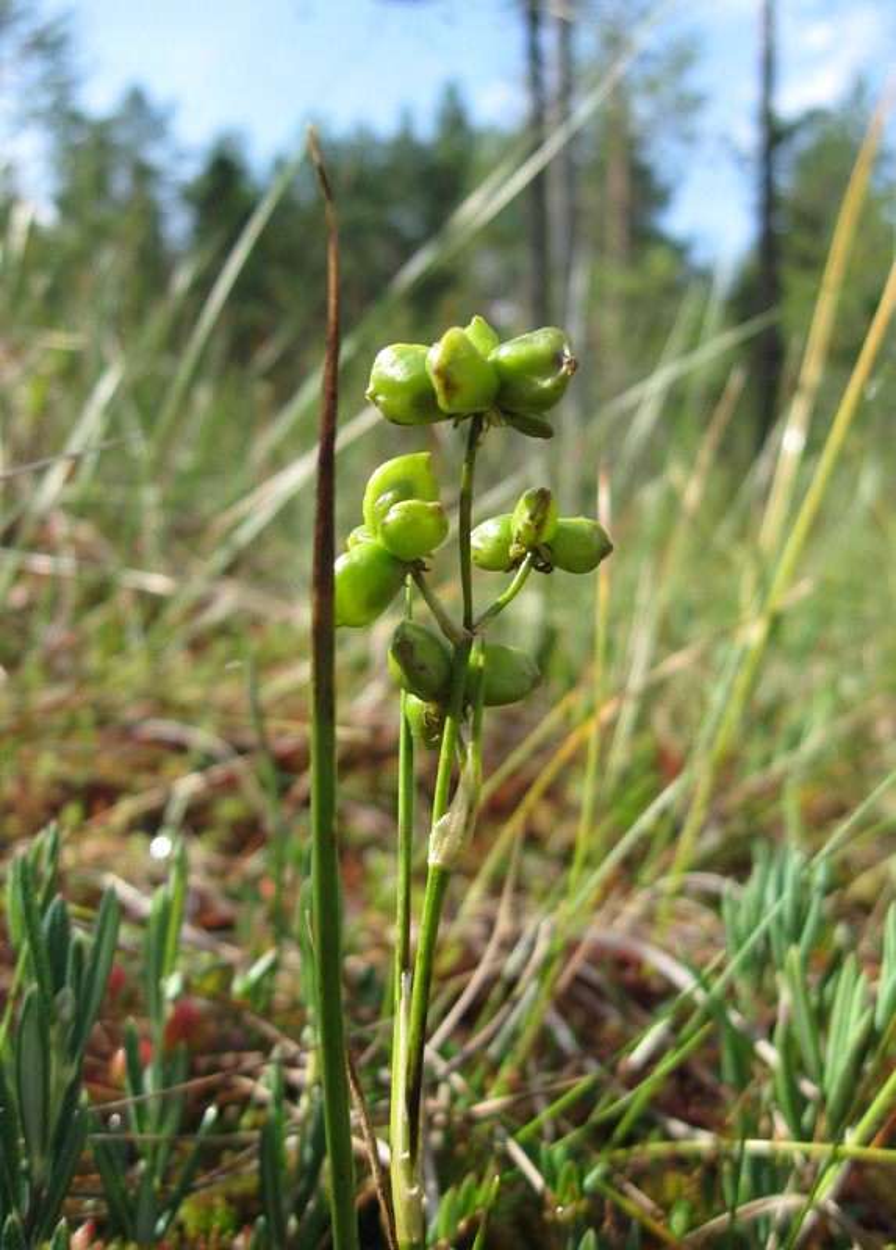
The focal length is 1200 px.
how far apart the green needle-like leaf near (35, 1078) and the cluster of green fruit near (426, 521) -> 6.5 cm.
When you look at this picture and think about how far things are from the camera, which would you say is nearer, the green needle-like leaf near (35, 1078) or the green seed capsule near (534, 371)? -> The green seed capsule.
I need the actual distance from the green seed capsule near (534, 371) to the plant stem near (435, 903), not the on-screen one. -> 4.1 cm.
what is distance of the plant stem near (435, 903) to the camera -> 9.1 cm.
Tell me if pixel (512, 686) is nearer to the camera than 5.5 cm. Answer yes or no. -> No.
